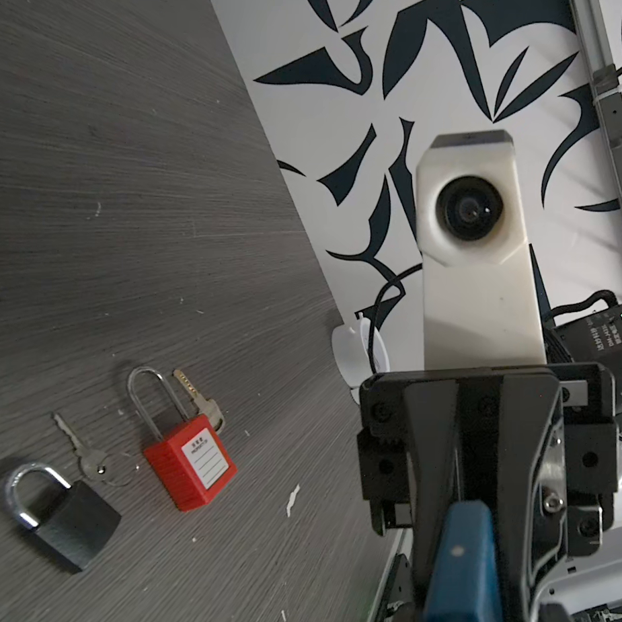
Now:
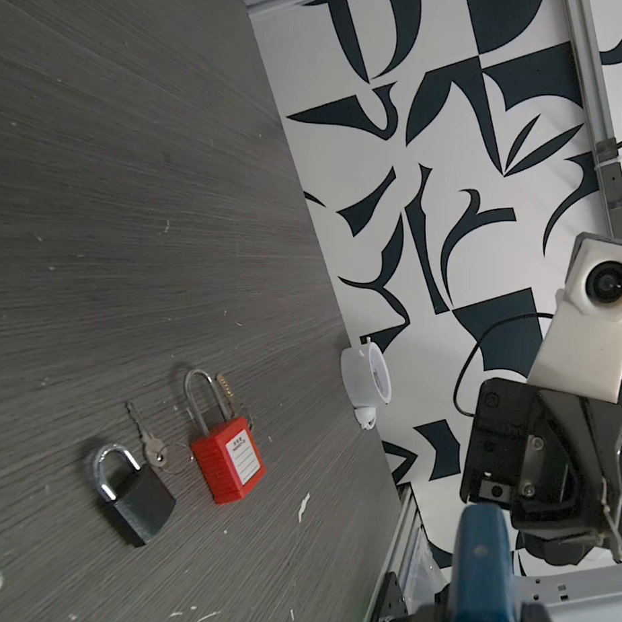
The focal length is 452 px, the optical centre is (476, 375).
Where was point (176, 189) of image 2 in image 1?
[109, 167]
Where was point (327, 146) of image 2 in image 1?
[300, 108]
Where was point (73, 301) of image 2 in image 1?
out of view
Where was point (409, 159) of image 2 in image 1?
[389, 113]
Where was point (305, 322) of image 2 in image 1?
[286, 302]
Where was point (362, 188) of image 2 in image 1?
[341, 151]
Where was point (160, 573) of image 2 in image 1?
[110, 597]
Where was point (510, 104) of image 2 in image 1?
[494, 39]
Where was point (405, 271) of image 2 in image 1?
[395, 239]
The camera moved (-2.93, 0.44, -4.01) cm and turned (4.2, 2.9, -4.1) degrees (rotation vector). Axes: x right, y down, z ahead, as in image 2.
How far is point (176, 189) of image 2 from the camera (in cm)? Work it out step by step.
Same point in image 1: (109, 167)
Lens distortion: small, but non-square pixels can throw off triangulation
Estimated depth ≈ 35.4 cm
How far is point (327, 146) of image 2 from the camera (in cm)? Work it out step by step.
Same point in image 1: (300, 108)
Lens distortion: small, but non-square pixels can throw off triangulation
Estimated depth ≈ 68.8 cm
